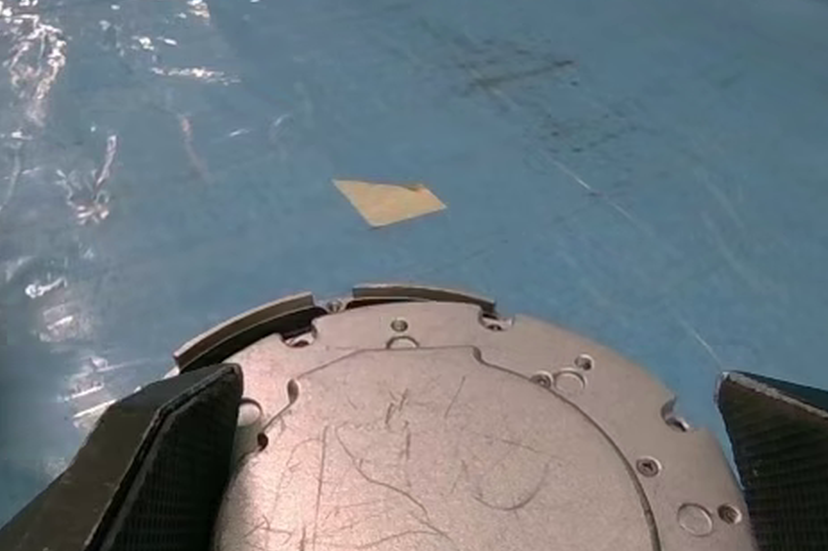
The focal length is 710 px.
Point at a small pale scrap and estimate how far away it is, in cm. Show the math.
Location: (385, 204)
Endpoints: (351, 202), (444, 208)
Span in the image = √((444 - 351)² + (208 - 202)²) = 93 px
Physical span ≈ 2.8 cm
Depth = focal length · physical span / span in the image = 710 · 2.8 / 93 = 21.4 cm
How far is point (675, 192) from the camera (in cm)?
21.6
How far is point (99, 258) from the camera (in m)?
0.195
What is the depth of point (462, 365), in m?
0.101
